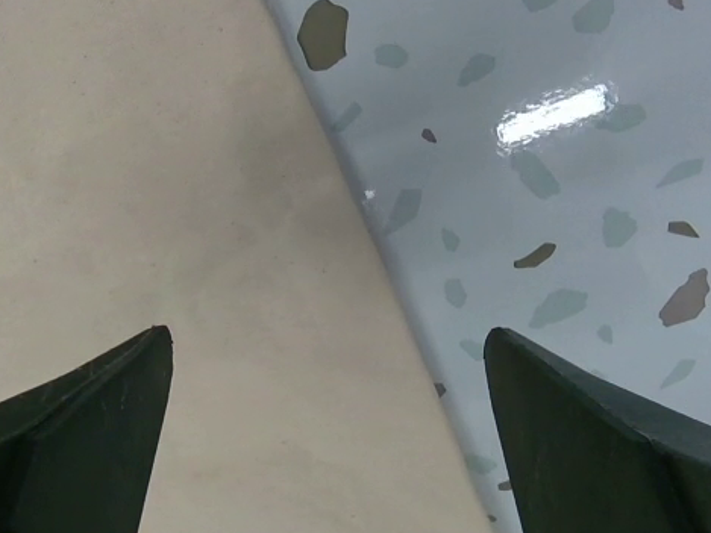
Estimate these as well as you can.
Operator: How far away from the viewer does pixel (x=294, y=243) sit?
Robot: 19.4 centimeters.
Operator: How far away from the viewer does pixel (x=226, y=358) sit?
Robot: 21.7 centimeters.
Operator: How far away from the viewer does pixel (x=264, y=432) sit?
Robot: 23.3 centimeters.
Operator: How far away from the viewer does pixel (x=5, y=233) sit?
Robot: 19.5 centimeters.
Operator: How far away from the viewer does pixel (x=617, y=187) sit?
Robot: 18.4 centimeters.
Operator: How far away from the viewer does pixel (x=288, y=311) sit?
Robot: 20.7 centimeters.
